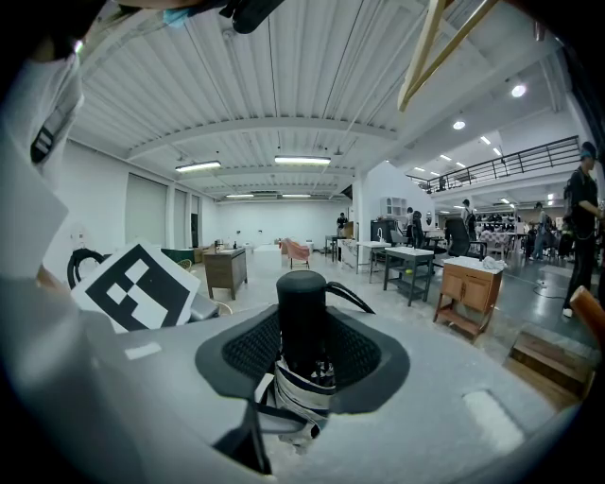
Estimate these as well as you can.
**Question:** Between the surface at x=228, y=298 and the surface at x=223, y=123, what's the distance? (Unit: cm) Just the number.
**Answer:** 285.5

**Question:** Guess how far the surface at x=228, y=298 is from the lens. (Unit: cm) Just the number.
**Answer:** 212.1

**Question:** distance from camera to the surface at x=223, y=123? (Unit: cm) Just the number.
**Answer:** 172.1

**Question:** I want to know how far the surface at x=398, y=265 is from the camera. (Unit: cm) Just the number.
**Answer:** 225.2

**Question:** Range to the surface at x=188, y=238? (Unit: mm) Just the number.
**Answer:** 4457

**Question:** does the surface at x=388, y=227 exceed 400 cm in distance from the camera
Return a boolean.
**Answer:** False

